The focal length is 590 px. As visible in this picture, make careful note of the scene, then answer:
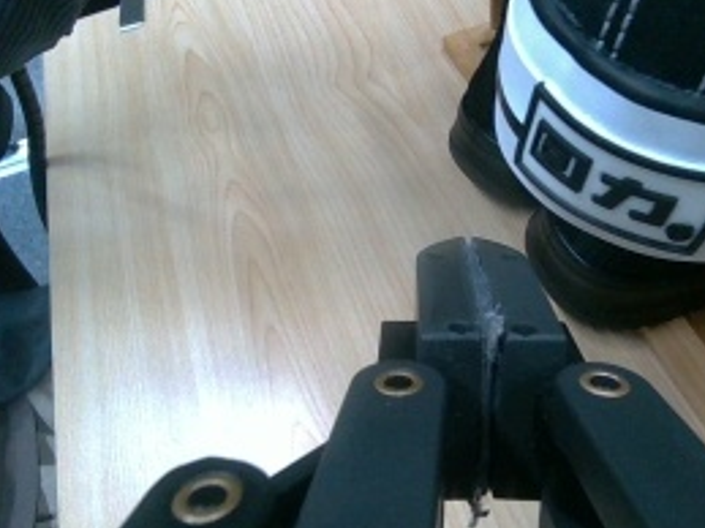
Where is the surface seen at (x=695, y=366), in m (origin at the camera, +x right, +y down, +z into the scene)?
(0.171, 0.051, 0.279)

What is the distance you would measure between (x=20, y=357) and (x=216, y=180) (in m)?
0.175

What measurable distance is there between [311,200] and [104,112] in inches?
7.73

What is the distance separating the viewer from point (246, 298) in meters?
0.356

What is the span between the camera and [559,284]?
0.283m

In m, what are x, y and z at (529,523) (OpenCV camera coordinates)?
(0.081, 0.119, 0.263)

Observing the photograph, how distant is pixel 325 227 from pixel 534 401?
0.977 ft

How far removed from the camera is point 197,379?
33.5 cm

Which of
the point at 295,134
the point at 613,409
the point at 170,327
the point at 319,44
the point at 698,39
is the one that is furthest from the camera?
the point at 319,44

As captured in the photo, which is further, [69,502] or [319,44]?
[319,44]

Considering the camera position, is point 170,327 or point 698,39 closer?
point 698,39

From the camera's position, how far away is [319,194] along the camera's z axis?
38.7 centimetres

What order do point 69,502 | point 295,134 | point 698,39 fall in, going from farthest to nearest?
point 295,134 → point 69,502 → point 698,39

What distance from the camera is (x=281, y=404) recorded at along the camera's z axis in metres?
0.317

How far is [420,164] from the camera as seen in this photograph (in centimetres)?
38.3

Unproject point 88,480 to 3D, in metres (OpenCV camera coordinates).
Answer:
(-0.135, 0.112, 0.317)

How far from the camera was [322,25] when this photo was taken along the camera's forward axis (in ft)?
1.563

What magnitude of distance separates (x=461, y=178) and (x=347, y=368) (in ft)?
0.463

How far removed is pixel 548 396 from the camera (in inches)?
2.93

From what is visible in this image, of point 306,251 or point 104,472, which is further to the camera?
point 306,251

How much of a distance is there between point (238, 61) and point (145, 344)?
0.239m

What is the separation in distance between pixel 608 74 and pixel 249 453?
244 mm

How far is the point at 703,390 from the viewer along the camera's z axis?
0.894 ft
